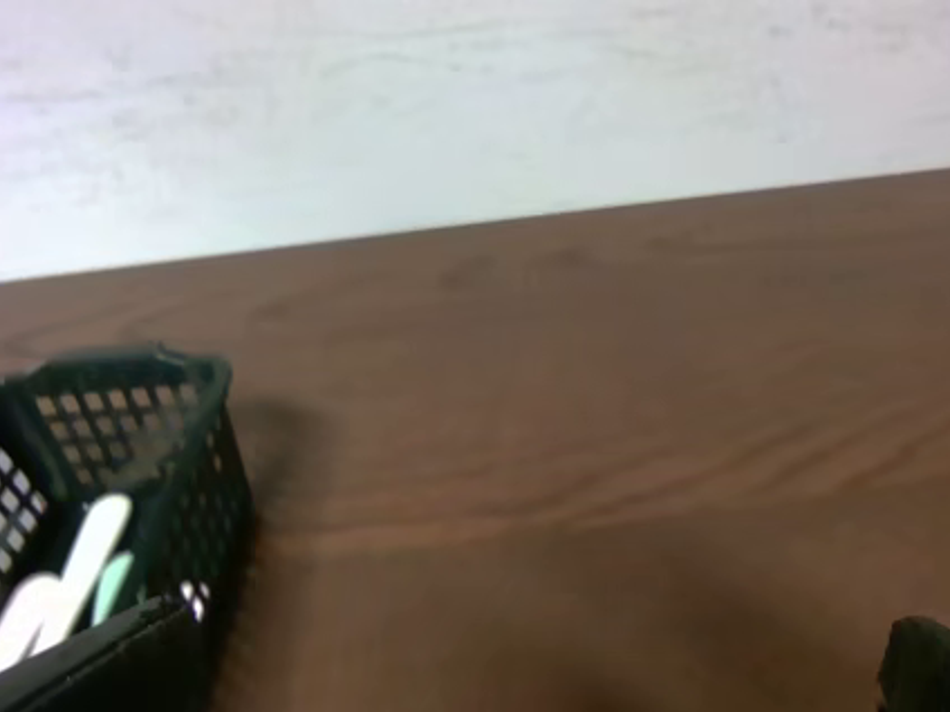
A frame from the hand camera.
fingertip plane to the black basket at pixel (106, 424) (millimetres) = 249
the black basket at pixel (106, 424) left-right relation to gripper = left
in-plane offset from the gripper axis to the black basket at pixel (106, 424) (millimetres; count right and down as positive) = [-216, 90]
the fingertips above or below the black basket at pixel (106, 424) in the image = below
